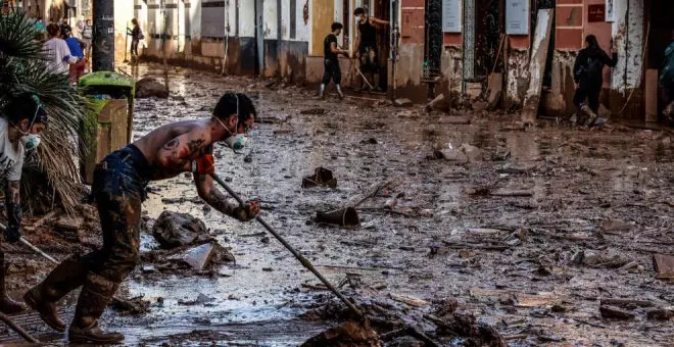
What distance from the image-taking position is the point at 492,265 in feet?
30.8

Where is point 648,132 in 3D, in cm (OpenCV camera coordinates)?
(467, -62, 1927)

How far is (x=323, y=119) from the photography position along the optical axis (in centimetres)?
2252

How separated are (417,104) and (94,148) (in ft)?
51.4

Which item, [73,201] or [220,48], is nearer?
[73,201]

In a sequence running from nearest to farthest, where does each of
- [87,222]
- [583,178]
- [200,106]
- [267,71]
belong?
[87,222], [583,178], [200,106], [267,71]

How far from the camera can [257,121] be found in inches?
857

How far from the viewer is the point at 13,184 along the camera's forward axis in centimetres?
750

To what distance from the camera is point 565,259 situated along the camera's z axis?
9570 millimetres

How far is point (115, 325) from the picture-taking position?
744 cm

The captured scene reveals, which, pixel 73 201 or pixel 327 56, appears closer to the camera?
pixel 73 201

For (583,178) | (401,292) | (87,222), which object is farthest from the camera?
(583,178)

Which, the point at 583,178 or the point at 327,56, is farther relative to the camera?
the point at 327,56

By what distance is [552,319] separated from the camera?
25.1 feet

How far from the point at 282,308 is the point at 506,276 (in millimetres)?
1941

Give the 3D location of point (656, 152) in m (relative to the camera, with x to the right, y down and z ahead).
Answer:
(4.18, -0.27, 16.88)

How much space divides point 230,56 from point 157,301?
1343 inches

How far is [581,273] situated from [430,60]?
1822 cm

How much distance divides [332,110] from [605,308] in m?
17.4

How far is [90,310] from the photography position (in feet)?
22.9

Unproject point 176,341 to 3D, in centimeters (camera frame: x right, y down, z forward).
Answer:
(-87, 91, 694)

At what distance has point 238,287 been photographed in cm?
851

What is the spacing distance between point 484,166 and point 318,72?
18001 mm
